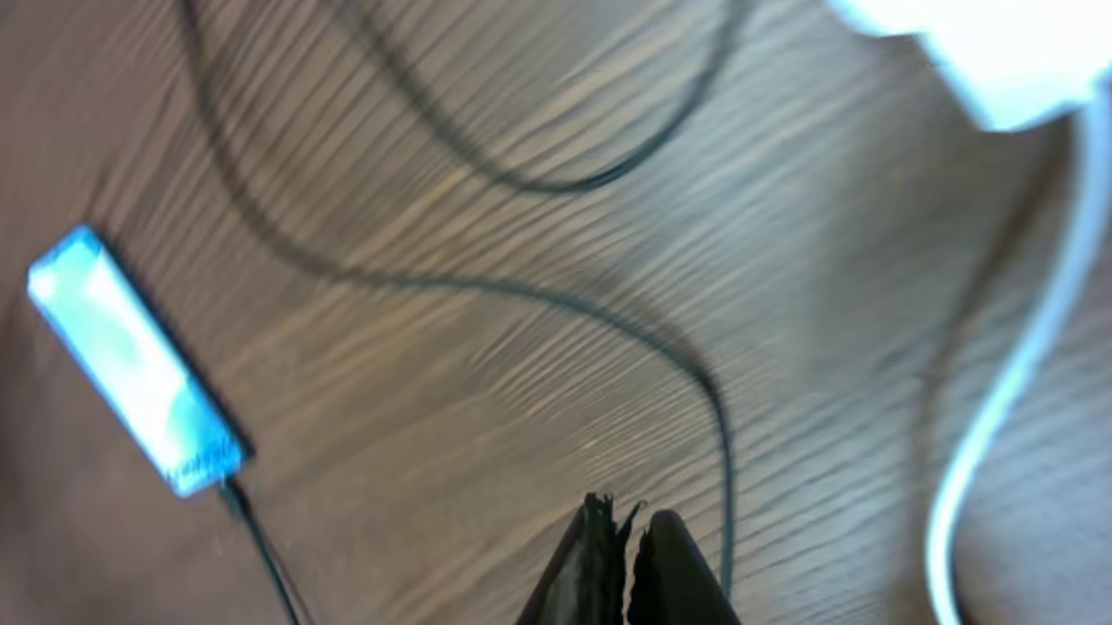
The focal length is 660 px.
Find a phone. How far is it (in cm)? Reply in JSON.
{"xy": [84, 294], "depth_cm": 38.2}
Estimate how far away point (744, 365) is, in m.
0.29
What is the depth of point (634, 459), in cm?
31.8
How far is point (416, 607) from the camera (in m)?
0.40
